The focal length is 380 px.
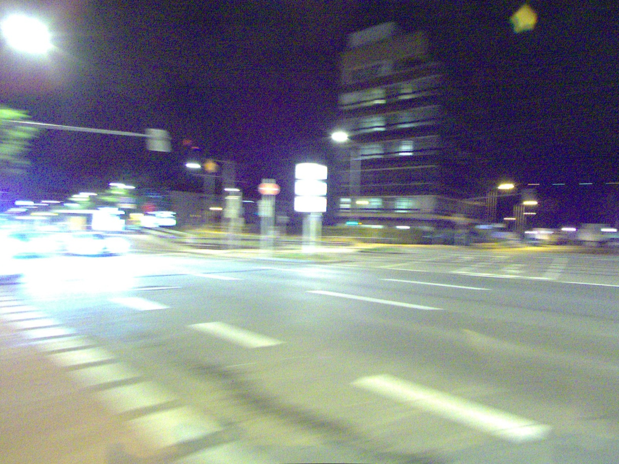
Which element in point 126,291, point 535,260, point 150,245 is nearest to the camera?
point 126,291

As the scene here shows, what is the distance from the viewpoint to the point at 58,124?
620 inches

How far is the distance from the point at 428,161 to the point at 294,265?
40.3 meters

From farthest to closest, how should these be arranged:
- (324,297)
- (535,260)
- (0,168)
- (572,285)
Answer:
1. (0,168)
2. (535,260)
3. (572,285)
4. (324,297)

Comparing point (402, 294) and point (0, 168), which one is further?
point (0, 168)

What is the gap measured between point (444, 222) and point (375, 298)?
51.3 metres

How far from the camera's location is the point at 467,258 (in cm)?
1865

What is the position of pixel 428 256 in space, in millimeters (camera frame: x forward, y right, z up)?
(20058, 6355, -1249)

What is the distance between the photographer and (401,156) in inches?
2072

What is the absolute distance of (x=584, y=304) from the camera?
278 inches

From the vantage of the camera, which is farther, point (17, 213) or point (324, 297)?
point (17, 213)

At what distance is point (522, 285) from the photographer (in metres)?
9.38

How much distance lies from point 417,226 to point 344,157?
58.5ft

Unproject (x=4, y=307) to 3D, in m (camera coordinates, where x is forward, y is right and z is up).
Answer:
(6.54, -4.99, -1.19)

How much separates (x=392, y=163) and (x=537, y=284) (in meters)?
45.9

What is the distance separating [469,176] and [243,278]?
59735 mm

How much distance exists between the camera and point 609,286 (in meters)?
8.80

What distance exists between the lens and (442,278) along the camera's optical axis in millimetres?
10710

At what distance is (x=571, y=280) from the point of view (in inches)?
403

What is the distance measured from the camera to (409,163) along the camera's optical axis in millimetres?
51760

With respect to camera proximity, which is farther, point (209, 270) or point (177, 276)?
point (209, 270)

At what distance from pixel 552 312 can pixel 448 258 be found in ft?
41.2

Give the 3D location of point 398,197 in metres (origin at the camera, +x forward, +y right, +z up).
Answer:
(52.05, 12.32, 4.57)
